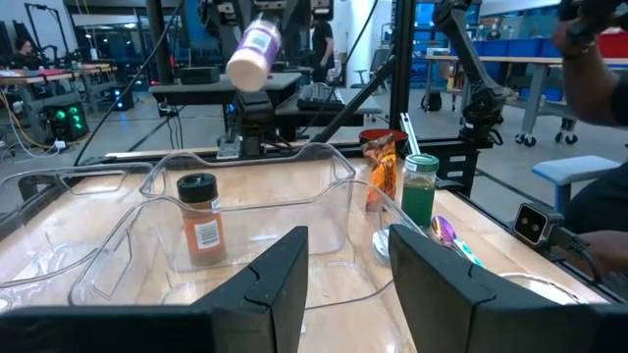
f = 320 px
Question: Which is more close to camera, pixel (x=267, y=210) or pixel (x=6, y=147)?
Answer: pixel (x=267, y=210)

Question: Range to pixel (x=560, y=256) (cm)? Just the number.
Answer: 39.7

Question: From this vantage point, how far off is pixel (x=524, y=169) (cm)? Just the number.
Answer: 273.2

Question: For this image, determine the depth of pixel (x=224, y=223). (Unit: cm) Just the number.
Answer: 37.5

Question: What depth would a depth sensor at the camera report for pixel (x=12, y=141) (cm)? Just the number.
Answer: 350.3

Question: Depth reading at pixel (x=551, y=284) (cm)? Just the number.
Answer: 35.6

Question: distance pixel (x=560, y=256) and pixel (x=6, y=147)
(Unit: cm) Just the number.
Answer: 479.6

